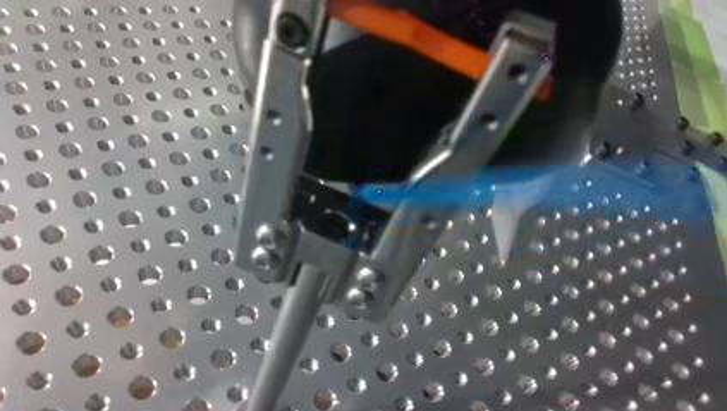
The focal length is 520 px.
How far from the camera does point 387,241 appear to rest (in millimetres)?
87

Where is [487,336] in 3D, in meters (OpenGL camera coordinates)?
(0.055, -0.059, -0.232)

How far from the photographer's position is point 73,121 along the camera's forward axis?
24.1cm

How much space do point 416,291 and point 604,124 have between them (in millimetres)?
213

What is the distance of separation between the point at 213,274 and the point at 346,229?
13.6cm

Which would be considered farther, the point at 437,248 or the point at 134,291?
the point at 437,248

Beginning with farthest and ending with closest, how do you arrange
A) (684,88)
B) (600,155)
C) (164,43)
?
1. (684,88)
2. (600,155)
3. (164,43)

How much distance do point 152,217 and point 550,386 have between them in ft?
0.61

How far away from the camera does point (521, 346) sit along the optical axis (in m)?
0.23

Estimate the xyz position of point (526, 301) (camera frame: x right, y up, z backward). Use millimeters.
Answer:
(79, -47, -251)

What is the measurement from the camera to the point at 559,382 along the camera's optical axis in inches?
8.95

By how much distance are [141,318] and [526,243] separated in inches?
7.43

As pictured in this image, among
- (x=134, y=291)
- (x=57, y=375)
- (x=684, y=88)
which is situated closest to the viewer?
(x=57, y=375)

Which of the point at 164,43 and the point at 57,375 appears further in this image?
the point at 164,43

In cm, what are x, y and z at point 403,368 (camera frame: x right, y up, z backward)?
(1.6, -6.7, -21.1)

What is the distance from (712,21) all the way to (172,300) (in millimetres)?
631

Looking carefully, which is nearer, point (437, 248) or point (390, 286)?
point (390, 286)

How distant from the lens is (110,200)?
221mm

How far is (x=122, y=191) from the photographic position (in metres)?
0.23

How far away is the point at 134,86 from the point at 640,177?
305 millimetres

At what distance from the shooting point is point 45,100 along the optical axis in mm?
244

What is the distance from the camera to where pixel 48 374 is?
0.570 feet

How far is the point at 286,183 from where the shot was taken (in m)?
0.08
